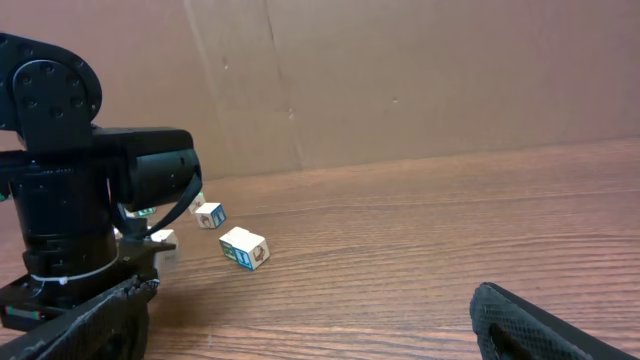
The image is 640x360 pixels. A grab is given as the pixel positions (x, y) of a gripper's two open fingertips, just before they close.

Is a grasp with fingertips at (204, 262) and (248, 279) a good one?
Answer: No

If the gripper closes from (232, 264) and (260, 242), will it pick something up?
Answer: Yes

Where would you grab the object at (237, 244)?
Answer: [[237, 277], [279, 242]]

